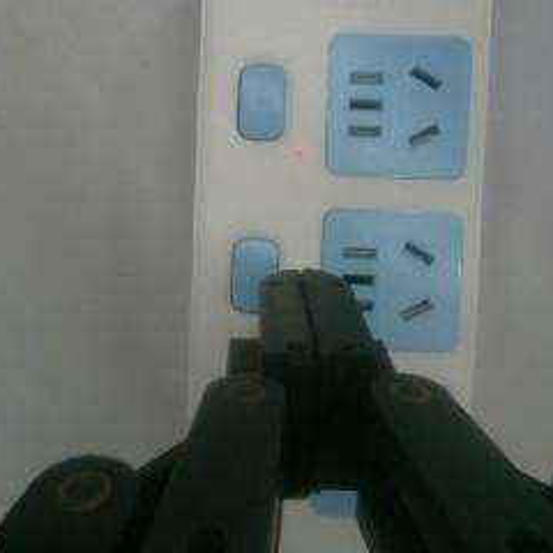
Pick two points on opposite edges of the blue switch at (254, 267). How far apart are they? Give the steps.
Physical size ≈ 1.8 cm
Edge pixels: (254, 238), (254, 312)
Size in the image = 312 − 238 = 74 px
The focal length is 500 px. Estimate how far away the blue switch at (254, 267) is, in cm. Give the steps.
Depth = focal length × physical size / size in the image = 500 × 1.8 / 74 = 12.2 cm
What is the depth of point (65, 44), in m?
0.150
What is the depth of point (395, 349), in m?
0.122
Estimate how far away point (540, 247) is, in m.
0.151
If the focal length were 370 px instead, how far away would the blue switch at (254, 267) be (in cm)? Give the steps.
Depth = focal length × physical size / size in the image = 370 × 1.8 / 74 = 9.0 cm
